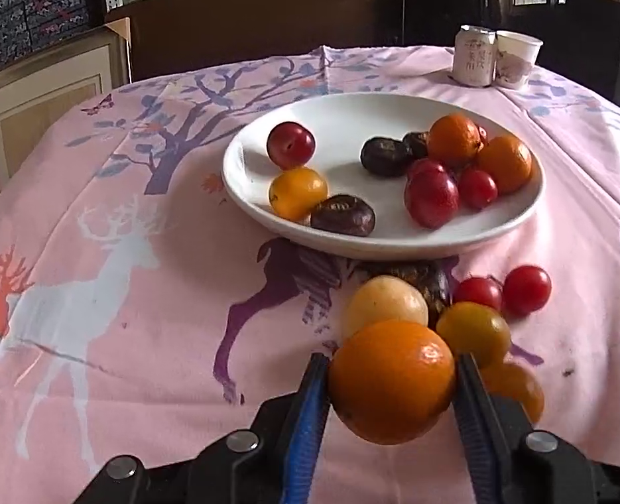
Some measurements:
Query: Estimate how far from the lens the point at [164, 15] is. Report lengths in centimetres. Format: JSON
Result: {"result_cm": 106.6}
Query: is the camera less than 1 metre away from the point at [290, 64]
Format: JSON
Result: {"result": true}
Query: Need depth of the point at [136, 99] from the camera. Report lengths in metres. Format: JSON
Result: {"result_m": 0.579}
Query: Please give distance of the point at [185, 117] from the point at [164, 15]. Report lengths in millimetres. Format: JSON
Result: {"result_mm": 860}
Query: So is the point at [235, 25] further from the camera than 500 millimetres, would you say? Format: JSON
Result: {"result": true}
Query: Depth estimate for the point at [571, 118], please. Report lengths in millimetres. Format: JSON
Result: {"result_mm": 442}
